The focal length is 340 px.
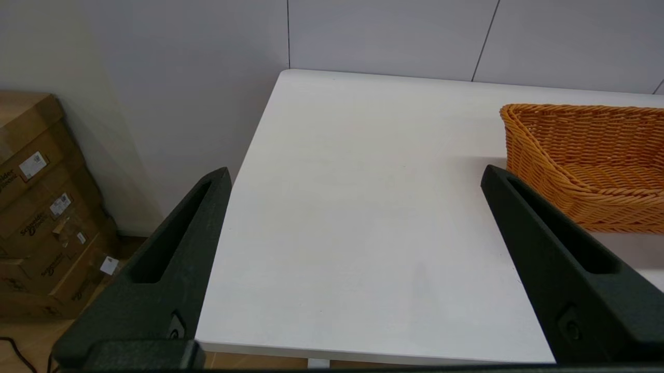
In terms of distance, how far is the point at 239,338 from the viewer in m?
0.283

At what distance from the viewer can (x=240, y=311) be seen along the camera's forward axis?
0.301 metres

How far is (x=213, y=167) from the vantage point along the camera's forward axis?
36.27 inches

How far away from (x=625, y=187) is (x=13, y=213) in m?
1.198

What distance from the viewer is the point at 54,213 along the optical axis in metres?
0.889

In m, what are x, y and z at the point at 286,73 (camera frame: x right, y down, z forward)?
(-0.106, -0.246, 0.699)

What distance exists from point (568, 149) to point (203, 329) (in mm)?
522

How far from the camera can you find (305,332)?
29.0 cm

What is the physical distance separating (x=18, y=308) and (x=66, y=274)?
0.154m

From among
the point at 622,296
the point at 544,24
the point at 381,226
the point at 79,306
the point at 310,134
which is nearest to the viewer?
the point at 622,296

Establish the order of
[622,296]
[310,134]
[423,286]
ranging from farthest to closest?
[310,134] → [423,286] → [622,296]

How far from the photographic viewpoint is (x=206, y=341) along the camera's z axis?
0.280 meters

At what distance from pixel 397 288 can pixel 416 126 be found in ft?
1.067

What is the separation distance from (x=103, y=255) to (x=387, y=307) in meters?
1.155

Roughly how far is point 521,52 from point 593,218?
0.451 m

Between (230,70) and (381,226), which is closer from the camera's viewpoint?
(381,226)

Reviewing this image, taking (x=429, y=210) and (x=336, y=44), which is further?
(x=336, y=44)

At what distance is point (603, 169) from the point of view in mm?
484

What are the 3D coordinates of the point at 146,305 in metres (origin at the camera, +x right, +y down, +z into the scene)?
(-0.038, 0.023, 0.066)

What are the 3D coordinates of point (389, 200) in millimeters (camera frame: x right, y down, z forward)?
(66, 12, 426)

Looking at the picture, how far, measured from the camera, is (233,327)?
28.9 cm

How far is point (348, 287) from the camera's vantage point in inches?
12.89
